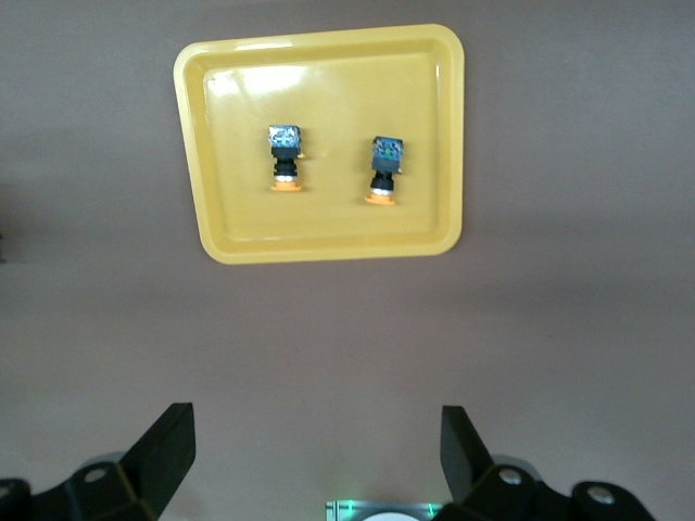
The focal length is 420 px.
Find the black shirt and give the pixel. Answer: The camera can't see the black shirt from here.
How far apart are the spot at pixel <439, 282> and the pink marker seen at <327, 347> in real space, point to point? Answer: No pink marker in view, so I can't say.
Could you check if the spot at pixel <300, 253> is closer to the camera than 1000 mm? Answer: yes
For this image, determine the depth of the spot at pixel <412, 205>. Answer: 548 mm
